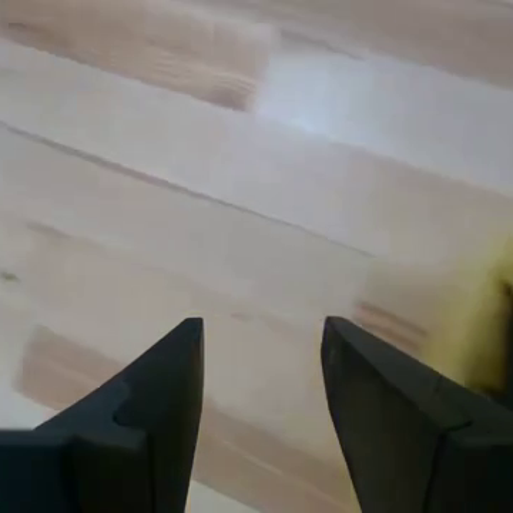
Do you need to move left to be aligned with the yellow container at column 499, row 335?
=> No.
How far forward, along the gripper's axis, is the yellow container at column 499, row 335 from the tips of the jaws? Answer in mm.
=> 80 mm along the approach axis.
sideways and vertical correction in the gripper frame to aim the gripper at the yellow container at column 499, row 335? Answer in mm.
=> Go 115 mm to the right and 46 mm down.
